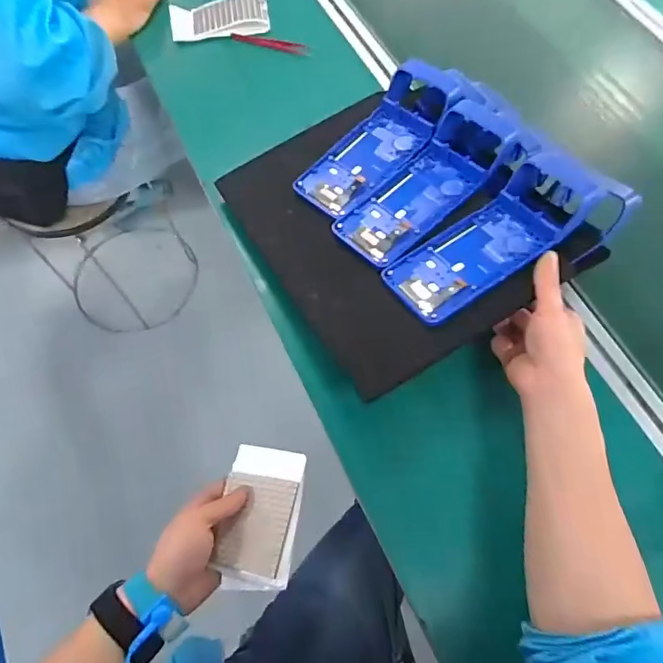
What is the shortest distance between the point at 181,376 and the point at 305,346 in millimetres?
854

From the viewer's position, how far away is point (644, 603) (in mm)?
336

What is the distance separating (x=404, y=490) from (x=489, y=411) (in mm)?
119

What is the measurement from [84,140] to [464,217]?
2.293 feet

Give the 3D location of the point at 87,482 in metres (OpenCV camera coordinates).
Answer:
(-0.599, 0.371, 1.150)

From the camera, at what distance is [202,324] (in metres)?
1.338

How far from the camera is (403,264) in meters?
0.483

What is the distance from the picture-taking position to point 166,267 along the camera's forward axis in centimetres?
143.8

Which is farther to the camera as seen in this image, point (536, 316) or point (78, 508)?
point (78, 508)

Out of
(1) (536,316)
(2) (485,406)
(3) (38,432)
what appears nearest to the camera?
(1) (536,316)

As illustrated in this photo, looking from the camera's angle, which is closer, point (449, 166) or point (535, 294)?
point (535, 294)

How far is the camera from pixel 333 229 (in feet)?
1.691

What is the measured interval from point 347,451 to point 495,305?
20.8 cm

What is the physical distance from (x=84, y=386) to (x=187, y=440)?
1.040ft

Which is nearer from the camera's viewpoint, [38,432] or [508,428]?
[508,428]

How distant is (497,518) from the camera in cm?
46.1

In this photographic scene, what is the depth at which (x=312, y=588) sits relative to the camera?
1.908 feet

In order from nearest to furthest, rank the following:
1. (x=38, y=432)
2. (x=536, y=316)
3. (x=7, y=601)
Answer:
(x=536, y=316) < (x=7, y=601) < (x=38, y=432)

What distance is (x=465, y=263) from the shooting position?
47.5 centimetres

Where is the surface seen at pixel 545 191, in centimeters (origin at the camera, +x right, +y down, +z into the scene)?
(25.6, -16.8, 56.1)

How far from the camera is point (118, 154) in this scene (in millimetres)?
889

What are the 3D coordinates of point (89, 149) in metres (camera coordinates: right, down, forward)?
(-0.435, -0.328, 0.841)

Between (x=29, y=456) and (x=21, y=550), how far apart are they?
0.221m
